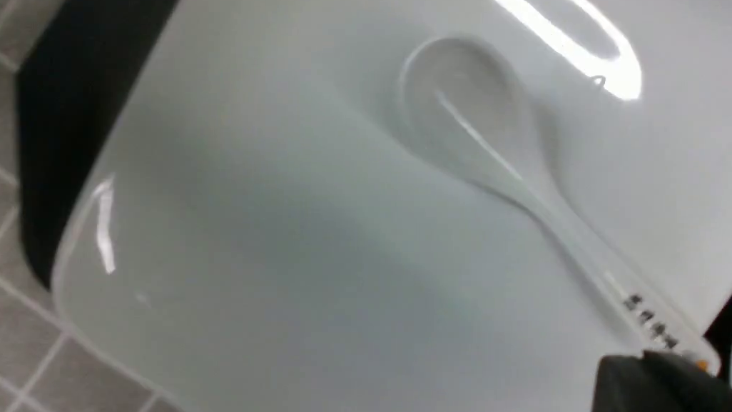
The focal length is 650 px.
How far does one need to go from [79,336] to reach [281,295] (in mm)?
90

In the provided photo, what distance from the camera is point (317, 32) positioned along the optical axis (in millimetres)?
261

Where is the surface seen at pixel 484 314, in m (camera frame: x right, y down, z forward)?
(0.050, 0.046, 0.270)

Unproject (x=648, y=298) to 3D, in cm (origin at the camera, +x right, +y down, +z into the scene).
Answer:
(11.6, 3.8, 26.0)

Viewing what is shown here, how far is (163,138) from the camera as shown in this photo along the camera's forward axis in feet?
0.883

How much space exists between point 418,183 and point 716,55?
4.94 inches

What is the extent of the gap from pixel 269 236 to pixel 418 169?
6.8cm

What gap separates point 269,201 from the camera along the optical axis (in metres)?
0.272

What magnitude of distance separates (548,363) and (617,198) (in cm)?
7.6

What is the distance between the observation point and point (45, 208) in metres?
0.278

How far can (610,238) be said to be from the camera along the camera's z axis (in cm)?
25.9

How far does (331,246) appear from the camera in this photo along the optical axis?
0.890 feet

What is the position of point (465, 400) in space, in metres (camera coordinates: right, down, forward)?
(0.043, 0.085, 0.275)

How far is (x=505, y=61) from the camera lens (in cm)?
25.5

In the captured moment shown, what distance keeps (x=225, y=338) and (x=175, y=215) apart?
0.187 ft

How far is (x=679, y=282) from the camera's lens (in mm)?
259

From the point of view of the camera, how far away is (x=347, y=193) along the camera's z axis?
26.8 centimetres

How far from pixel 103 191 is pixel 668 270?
0.232 m
